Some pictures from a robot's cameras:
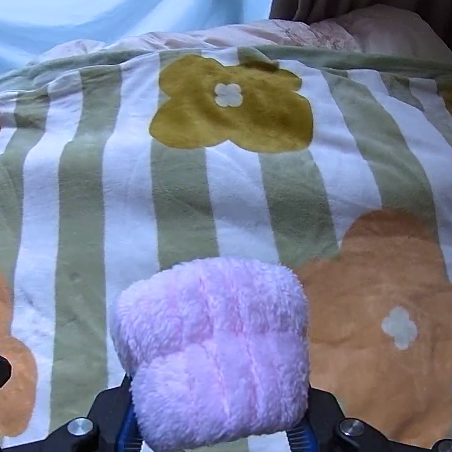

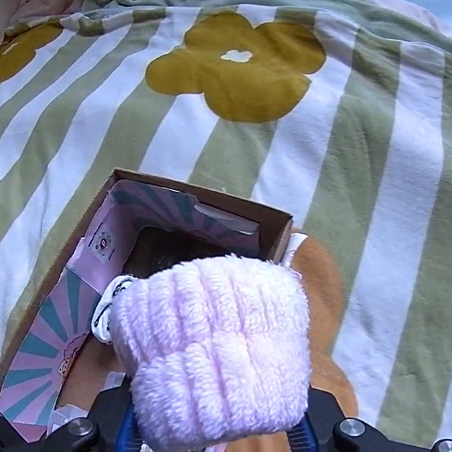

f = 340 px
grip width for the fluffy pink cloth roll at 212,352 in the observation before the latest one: 55 mm
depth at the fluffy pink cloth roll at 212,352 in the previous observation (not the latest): 89 mm
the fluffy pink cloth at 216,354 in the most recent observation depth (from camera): 86 mm
